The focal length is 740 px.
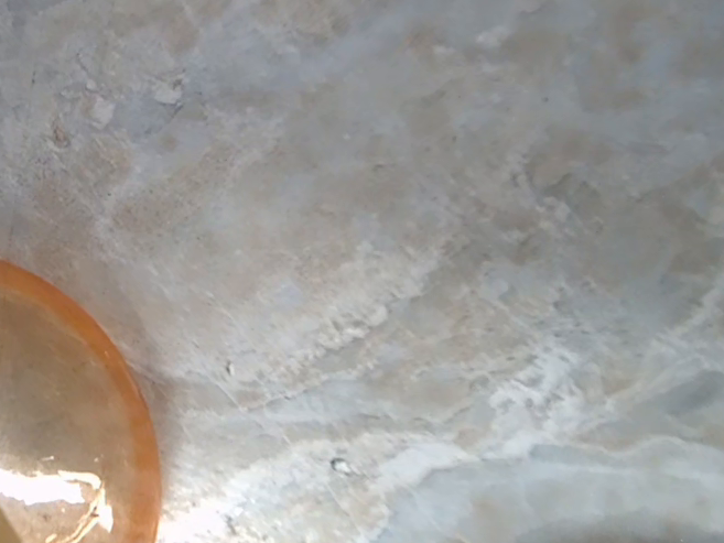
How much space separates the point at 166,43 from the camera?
0.554 ft

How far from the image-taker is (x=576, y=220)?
18.7cm

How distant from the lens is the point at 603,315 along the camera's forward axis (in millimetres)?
191

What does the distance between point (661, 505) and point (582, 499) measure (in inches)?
0.59

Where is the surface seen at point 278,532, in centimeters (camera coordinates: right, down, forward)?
(-2.1, 6.1, 19.1)

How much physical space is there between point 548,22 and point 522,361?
0.068m

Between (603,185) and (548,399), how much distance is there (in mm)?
45

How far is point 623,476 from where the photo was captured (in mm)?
197

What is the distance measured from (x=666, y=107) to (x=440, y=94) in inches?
1.68

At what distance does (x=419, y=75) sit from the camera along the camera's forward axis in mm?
178

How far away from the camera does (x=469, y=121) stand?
0.593 feet

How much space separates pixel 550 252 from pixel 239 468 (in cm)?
8.3

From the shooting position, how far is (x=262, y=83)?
173mm

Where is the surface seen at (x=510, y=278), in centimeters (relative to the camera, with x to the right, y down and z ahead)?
(2.9, 0.1, 18.7)

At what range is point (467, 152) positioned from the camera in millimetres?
182

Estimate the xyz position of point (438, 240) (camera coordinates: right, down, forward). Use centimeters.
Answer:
(1.4, -0.7, 18.4)

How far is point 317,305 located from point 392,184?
0.031 m

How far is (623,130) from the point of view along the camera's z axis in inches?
7.27
